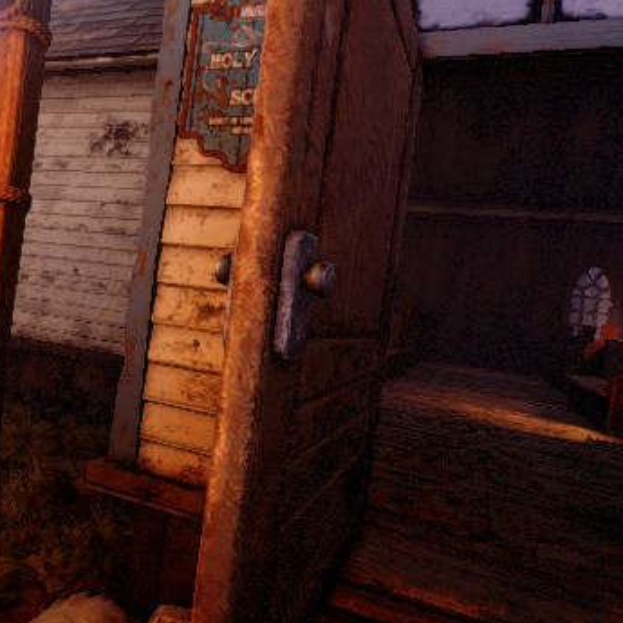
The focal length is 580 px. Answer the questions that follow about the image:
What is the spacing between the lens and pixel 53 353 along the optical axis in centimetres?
787

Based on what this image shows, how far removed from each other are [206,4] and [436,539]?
296 cm

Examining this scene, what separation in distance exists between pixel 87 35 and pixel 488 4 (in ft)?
17.7

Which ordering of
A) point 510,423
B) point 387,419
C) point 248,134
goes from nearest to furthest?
point 248,134 < point 387,419 < point 510,423

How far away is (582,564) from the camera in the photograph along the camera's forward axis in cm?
292

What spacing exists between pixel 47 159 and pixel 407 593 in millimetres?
8003

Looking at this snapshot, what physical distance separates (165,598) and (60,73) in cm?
769

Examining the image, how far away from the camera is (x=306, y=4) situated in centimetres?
115

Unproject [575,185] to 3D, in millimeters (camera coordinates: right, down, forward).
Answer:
(6218, -3076, 15261)

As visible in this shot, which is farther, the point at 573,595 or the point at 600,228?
the point at 600,228

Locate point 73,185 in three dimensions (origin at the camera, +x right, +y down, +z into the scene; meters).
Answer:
(-3.49, -1.84, 7.96)

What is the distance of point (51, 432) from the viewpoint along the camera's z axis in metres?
6.52

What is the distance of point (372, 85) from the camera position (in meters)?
1.78

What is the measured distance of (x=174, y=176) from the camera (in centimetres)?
306

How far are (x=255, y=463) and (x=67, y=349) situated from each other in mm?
7426

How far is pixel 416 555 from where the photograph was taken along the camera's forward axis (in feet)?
8.47

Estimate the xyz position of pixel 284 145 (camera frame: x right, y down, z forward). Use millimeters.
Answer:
(-62, -332, 1159)

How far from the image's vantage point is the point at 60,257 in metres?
7.99

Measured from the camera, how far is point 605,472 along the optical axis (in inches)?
196

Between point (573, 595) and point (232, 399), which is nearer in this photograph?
point (232, 399)

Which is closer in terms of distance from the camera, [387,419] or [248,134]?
[248,134]

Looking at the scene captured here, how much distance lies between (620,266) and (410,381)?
8.09 m

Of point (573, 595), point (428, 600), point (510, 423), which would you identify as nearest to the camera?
point (428, 600)
